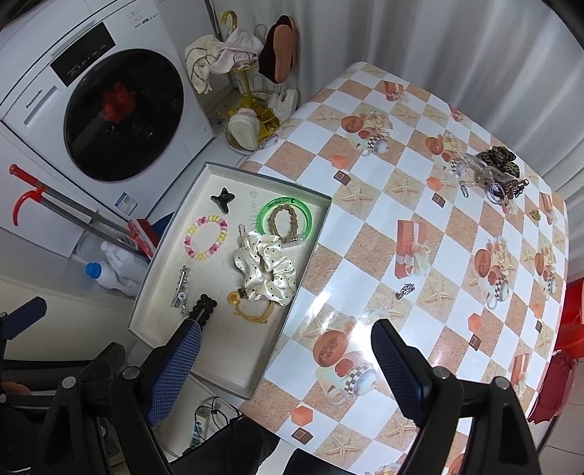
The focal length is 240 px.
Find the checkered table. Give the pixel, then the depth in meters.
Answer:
[371,233], 0.355 meters

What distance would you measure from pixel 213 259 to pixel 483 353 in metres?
0.467

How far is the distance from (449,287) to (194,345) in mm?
368

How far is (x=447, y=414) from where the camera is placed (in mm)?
48

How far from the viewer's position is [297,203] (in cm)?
35.9

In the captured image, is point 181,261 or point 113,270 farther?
point 113,270

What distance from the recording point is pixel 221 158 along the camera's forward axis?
1120 millimetres

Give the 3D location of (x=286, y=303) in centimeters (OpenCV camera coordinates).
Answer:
(-0.7, 8.0, 29.2)

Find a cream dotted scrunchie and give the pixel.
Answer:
(266,271)

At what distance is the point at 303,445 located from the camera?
0.813ft

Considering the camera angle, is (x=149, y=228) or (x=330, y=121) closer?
(x=330, y=121)

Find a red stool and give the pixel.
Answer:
(580, 336)

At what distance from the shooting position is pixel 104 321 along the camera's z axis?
0.632 m

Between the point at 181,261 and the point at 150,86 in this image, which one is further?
the point at 150,86

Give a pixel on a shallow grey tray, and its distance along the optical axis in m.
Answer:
(236, 344), 0.303 m

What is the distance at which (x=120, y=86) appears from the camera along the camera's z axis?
522 mm

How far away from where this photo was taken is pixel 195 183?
0.363 metres

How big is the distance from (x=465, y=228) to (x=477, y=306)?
13.6 centimetres

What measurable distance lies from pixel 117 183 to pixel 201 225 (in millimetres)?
685

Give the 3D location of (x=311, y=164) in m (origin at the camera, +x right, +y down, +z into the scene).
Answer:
(0.034, -0.123, 0.399)

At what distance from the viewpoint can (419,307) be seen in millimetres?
313
